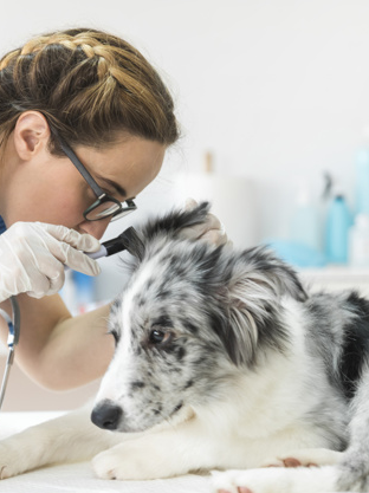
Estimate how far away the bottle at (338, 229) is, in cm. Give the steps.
Opposite edges: (341, 195), (333, 263)
Actual span ≈ 38.5 cm
Span in the image = √((341 − 333)² + (263 − 195)²) = 68 px
Focal length ≈ 690 px
Depth = focal length × actual span / span in the image = 690 × 38.5 / 68 = 390.7 cm
